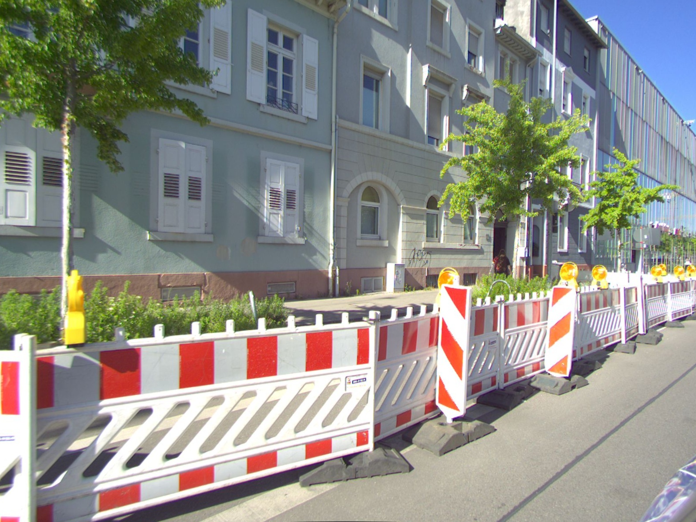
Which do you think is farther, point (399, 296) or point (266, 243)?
point (399, 296)

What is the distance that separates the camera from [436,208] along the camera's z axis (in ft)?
55.0

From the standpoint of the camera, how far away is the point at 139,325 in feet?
17.3

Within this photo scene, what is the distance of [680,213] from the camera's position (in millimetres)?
48937

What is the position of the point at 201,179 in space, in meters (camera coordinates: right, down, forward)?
(-3.43, -1.83, 10.04)

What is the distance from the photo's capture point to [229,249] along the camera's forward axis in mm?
10631

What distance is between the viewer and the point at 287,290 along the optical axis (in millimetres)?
11847

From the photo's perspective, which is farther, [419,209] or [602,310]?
[419,209]

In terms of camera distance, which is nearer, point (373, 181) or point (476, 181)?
point (476, 181)

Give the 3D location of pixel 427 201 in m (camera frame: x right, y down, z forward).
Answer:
(2.94, -2.14, 16.02)

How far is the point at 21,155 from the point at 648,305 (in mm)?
12266

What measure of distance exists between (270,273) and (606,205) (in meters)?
18.6

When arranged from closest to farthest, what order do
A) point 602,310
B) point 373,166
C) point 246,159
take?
point 602,310
point 246,159
point 373,166

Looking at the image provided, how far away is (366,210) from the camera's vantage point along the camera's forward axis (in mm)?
15011

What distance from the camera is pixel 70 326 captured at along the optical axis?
15.0 ft

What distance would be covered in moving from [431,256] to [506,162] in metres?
4.98

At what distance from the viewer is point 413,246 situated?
15590 millimetres

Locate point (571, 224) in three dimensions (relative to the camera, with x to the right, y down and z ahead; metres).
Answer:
(13.39, -2.13, 25.90)

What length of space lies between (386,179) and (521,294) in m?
5.52

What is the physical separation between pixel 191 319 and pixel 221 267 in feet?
14.6

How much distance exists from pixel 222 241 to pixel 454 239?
10044 mm

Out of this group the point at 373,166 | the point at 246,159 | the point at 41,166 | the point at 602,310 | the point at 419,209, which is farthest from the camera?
the point at 419,209

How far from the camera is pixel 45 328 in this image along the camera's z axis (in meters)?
4.48
